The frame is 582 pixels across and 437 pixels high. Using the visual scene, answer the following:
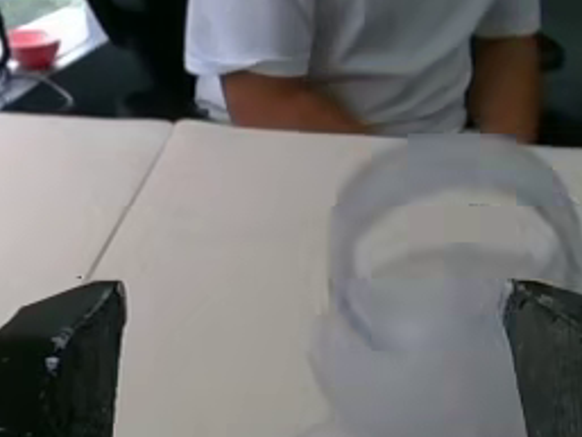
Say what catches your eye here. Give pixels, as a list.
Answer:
- white plunger [454,243]

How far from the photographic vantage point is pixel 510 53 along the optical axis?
108.6 cm

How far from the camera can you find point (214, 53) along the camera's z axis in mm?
960

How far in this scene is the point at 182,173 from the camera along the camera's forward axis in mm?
632

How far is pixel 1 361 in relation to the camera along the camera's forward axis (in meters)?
0.07

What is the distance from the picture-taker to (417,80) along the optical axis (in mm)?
1017

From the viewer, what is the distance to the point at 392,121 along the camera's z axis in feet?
3.36

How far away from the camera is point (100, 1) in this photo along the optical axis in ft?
4.17

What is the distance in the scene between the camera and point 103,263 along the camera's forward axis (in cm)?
51.8

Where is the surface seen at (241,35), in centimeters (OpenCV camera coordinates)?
(-5.2, -19.1, 93.9)
